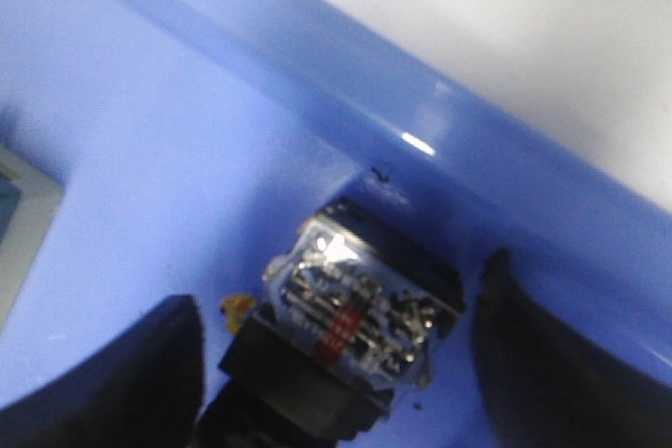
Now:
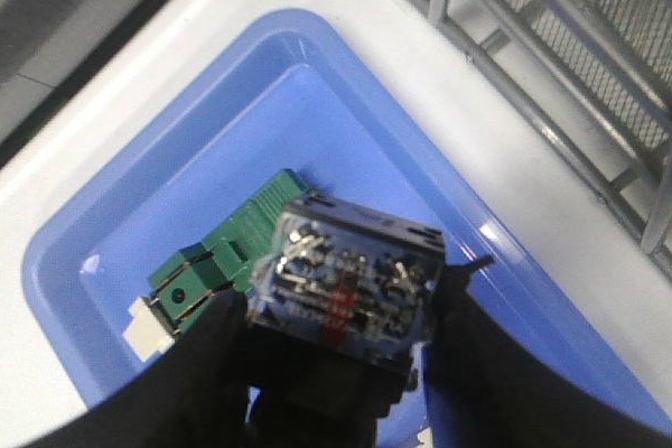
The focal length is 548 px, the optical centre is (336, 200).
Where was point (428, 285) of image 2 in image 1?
on the gripper
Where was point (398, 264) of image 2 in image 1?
moved
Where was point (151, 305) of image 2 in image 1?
out of view
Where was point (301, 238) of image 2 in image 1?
moved
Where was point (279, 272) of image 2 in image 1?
moved
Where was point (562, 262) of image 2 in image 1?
[571, 91]
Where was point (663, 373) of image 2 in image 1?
out of view
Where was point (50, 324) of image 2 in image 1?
out of view
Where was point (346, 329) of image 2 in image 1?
moved
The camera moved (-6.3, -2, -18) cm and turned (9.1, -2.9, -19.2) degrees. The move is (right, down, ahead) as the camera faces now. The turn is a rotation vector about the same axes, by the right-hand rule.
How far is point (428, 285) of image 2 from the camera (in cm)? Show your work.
Same point in image 1: it moves with the camera, so can't triangulate
Estimated depth ≈ 10.5 cm
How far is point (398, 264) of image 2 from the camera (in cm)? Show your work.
Same point in image 1: it moved, so can't triangulate
Estimated depth ≈ 10.5 cm
